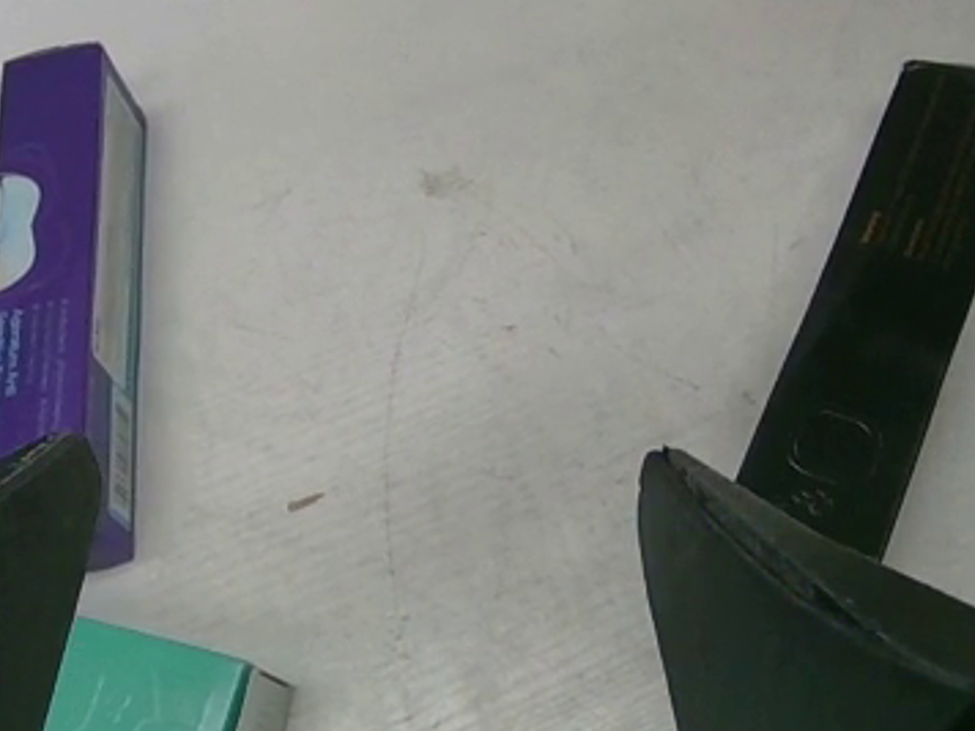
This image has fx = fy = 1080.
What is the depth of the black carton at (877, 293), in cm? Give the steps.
Real size ≈ 3.8 cm
Edges: (822, 274), (961, 322)
Size in pixels = √((961 − 822)² + (322 − 274)²) = 147 px
Distance = focal length × real size ÷ size in pixels = 1080 × 3.8 ÷ 147 = 27.9 cm
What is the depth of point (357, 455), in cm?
35.8
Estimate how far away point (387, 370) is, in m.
0.370
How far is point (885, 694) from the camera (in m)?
0.075
